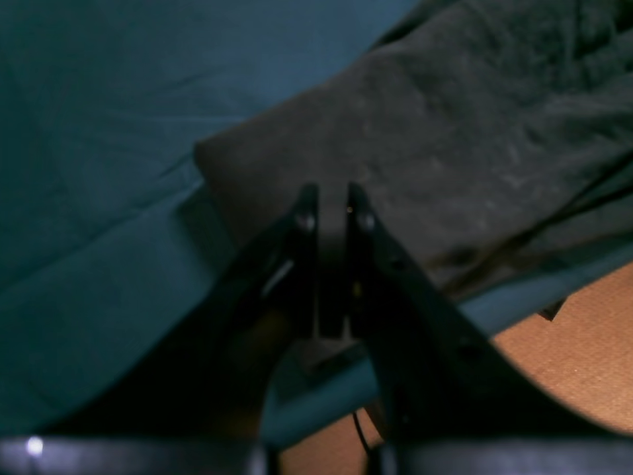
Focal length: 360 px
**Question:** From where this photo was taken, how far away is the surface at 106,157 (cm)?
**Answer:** 23.4

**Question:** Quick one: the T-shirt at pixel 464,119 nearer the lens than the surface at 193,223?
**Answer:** yes

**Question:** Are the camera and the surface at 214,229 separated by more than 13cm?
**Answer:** yes

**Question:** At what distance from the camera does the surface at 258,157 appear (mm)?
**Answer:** 165

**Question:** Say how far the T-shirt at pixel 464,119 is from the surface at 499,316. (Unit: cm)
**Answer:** 10.8

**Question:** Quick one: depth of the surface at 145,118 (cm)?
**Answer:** 23.1

